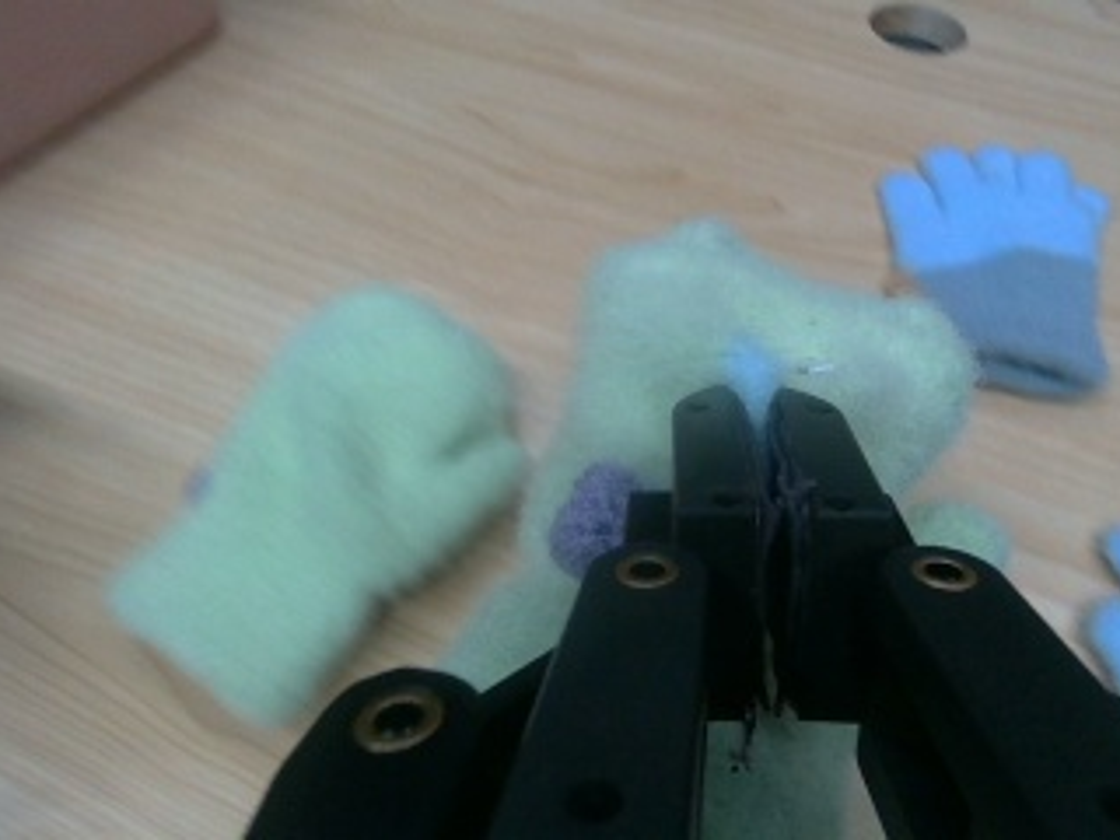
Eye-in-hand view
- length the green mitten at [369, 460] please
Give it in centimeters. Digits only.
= 10.3
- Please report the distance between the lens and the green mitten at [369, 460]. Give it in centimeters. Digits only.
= 19.4
